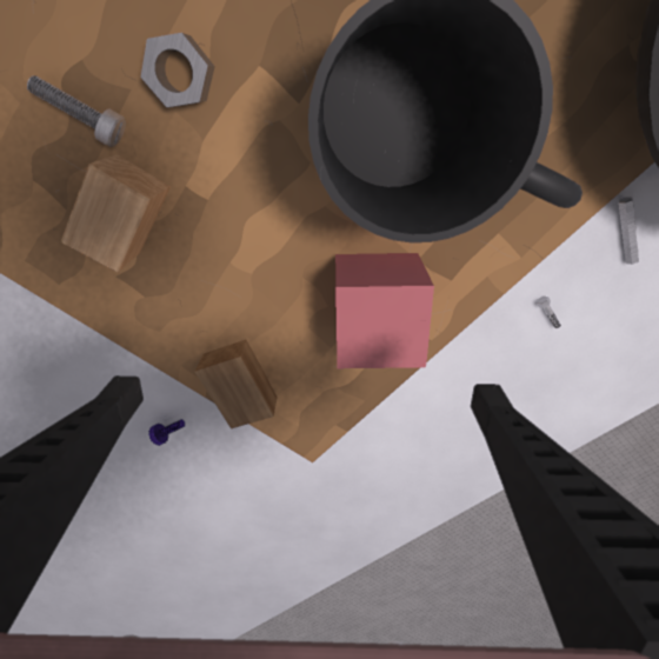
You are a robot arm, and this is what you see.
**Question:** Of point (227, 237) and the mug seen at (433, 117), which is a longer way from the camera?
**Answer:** point (227, 237)

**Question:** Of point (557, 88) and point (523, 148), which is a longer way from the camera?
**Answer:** point (557, 88)

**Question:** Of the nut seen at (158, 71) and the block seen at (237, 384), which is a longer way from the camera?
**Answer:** block

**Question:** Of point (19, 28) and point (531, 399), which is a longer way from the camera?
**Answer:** point (531, 399)

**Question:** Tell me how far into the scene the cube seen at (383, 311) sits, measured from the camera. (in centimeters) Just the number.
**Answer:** 20.9

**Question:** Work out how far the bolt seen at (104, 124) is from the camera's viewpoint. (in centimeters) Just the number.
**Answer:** 19.8

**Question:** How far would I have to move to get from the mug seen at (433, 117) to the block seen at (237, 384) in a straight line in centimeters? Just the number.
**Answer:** 17.5

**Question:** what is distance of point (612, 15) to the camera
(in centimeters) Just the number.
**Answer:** 19.0

